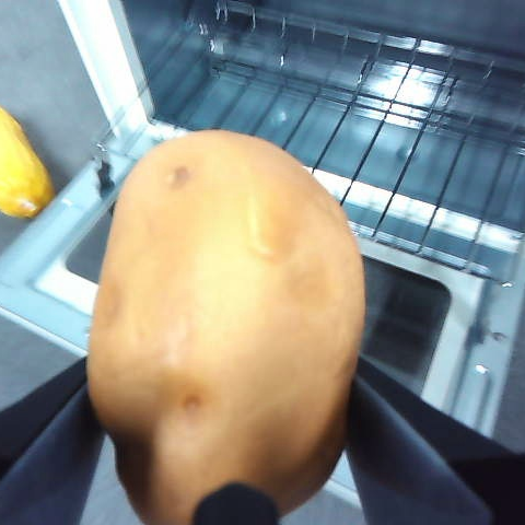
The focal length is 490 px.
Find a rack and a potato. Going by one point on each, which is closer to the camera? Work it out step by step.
Rack: pixel (385, 143), depth ≈ 34.4 cm
Potato: pixel (226, 317), depth ≈ 7.9 cm
Depths: 7.9 < 34.4
Closer: potato
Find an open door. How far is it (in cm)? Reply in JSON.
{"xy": [47, 279], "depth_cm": 30.2}
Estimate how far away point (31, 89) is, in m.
0.470
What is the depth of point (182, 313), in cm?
8.0
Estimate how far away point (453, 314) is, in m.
0.279
